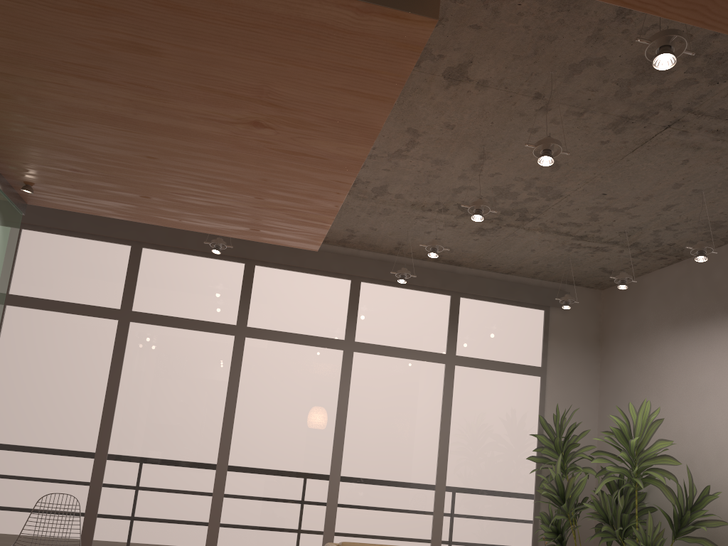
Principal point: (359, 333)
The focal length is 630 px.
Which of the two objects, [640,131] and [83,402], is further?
[83,402]

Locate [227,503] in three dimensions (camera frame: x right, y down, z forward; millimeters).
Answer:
(-1159, 1494, 5521)

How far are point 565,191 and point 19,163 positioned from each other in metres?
3.33

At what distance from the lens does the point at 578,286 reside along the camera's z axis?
6573 mm

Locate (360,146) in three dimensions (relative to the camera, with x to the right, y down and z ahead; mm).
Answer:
(3, -697, 2328)

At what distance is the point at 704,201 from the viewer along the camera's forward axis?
4272 mm

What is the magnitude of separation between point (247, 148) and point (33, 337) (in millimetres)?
3850

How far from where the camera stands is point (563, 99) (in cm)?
325

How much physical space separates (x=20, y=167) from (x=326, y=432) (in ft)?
11.8

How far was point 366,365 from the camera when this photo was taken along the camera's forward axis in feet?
19.6

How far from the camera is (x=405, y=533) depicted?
581cm

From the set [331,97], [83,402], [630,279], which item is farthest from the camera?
[83,402]

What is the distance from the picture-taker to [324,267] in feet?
19.6

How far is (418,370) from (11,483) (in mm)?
3666

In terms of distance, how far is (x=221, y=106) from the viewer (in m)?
2.15

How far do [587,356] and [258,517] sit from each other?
3657mm

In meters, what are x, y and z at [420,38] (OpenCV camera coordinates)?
(0.16, -0.79, 1.68)

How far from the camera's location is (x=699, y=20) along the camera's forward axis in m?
1.75

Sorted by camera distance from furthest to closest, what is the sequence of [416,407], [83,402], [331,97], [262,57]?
[416,407], [83,402], [331,97], [262,57]

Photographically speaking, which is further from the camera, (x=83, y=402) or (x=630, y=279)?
(x=83, y=402)

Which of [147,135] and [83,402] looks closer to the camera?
[147,135]

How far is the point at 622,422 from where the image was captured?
4619mm

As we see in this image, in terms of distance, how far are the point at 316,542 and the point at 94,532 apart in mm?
1889
